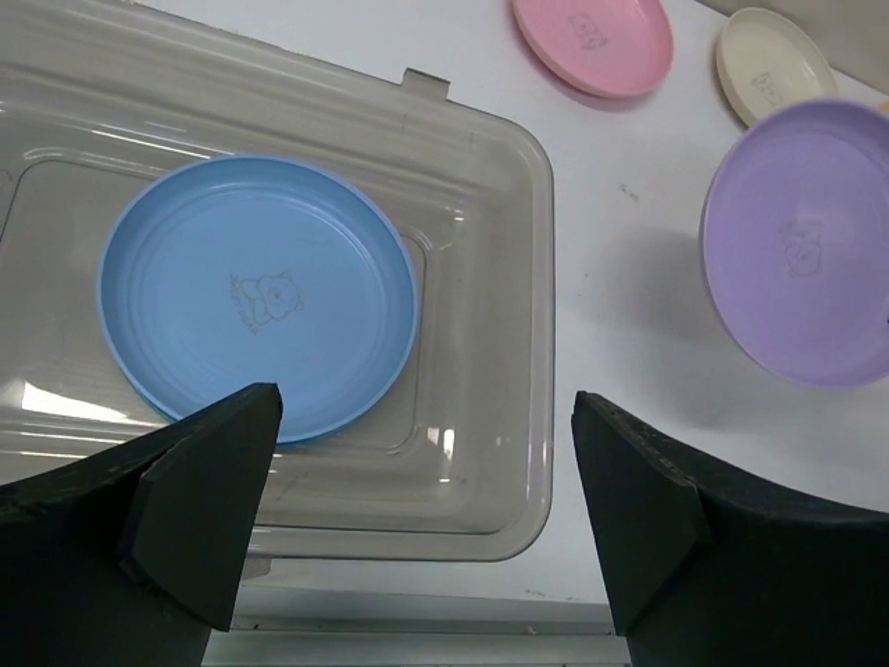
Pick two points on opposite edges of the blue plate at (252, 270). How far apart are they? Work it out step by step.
True size ~ 19.9 cm
Opposite edges: (101, 260), (415, 330)
Size in the image = sqrt((415 - 101)**2 + (330 - 260)**2) = 322 px
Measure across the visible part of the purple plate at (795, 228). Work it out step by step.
True size ~ 18.9 cm
Opposite edges: (795, 106), (795, 380)
Size in the image = 380 - 106 = 274 px
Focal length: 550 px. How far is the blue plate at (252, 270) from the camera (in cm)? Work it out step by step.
Distance = focal length * true size / size in the image = 550 * 19.9 / 322 = 34.0 cm
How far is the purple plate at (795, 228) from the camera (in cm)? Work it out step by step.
Distance = focal length * true size / size in the image = 550 * 18.9 / 274 = 37.9 cm
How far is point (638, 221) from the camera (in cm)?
54.7
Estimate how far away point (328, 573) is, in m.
0.37
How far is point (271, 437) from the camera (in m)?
0.15
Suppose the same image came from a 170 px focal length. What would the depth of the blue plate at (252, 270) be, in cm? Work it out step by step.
Distance = focal length * true size / size in the image = 170 * 19.9 / 322 = 10.5 cm
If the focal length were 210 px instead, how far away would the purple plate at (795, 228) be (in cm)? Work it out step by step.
Distance = focal length * true size / size in the image = 210 * 18.9 / 274 = 14.5 cm
